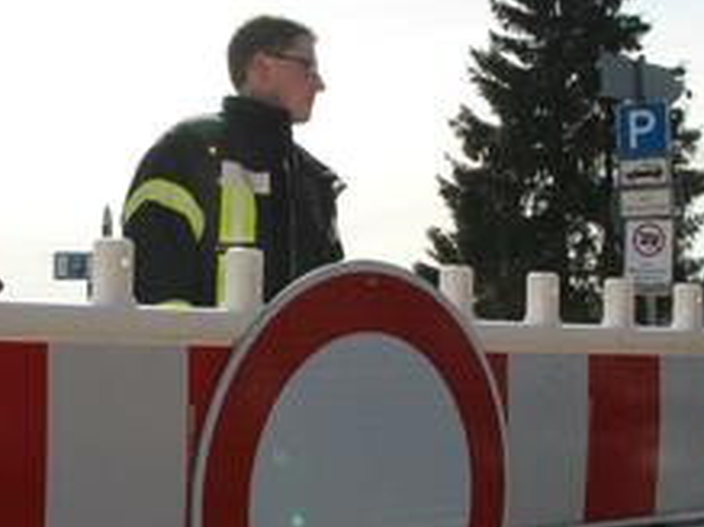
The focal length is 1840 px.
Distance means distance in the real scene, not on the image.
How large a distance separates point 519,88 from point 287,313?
44.2 m

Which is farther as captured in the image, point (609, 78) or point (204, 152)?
point (609, 78)

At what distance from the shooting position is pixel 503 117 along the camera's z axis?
4647 cm

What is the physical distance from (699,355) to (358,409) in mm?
1076

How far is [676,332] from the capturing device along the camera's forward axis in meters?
3.46

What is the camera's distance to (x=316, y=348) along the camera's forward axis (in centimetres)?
260

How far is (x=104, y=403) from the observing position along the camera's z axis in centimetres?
234

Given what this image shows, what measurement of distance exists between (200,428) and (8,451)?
1.06 ft

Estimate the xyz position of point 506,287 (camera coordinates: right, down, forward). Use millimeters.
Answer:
(3641, 573, 43759)

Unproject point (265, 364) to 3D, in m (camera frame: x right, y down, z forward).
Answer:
(-0.12, 0.14, 2.52)

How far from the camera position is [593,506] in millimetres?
3210

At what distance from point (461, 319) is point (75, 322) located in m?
0.75

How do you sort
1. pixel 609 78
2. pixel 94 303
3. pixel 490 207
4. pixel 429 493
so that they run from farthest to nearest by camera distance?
1. pixel 490 207
2. pixel 609 78
3. pixel 429 493
4. pixel 94 303

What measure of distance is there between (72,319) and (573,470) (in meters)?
1.17

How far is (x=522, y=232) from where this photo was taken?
45311 mm

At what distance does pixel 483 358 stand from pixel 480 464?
165mm

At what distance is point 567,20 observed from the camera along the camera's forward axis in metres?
46.6

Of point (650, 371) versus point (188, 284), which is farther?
point (188, 284)

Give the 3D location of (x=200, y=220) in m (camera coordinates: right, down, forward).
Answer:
(-0.34, -0.10, 4.11)

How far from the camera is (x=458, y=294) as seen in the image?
9.80 ft

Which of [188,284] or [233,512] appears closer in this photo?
[233,512]

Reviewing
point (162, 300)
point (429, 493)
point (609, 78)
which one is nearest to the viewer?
point (429, 493)

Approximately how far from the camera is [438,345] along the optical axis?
2.78 m
